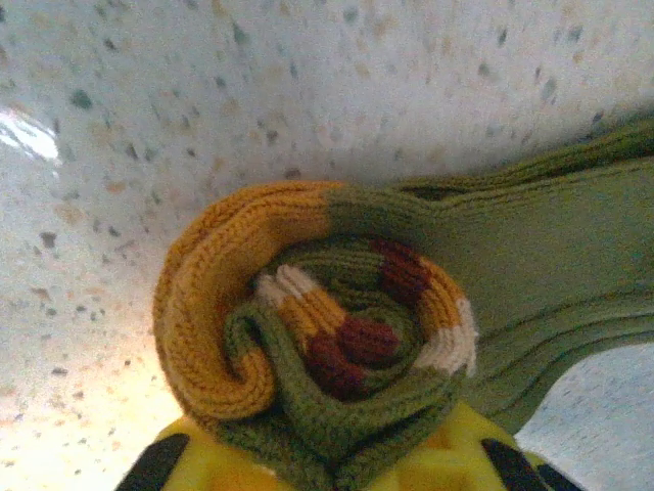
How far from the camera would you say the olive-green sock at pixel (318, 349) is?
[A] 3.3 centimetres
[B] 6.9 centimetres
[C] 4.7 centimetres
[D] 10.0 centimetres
B
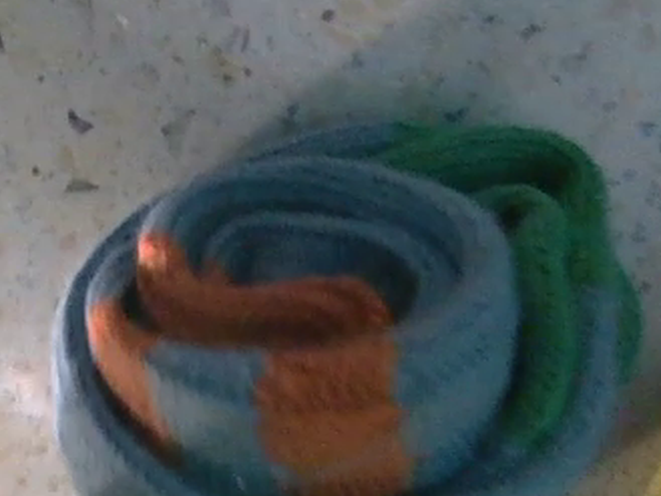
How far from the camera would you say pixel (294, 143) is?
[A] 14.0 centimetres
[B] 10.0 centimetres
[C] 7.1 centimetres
B
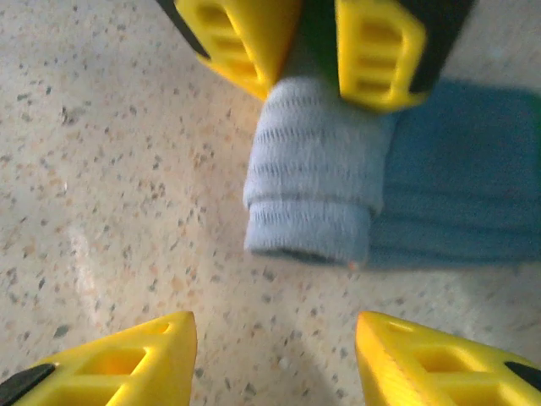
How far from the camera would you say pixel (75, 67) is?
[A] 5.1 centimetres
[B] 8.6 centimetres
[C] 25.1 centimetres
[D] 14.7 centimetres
D
